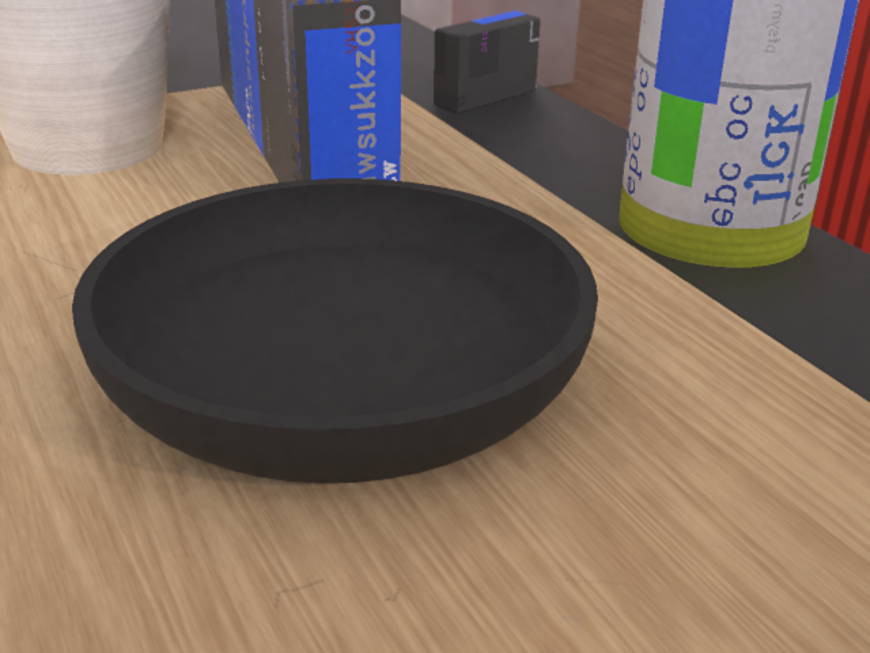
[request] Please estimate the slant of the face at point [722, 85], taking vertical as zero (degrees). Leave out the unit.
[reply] 0
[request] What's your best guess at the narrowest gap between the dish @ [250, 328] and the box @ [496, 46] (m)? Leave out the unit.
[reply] 0.150
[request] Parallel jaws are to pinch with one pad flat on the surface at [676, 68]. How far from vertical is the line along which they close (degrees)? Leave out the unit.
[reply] 90
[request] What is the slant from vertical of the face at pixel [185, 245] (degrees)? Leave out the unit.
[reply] 18
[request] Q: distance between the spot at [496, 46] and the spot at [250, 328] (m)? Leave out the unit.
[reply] 0.247
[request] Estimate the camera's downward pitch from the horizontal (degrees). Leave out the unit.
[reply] 30
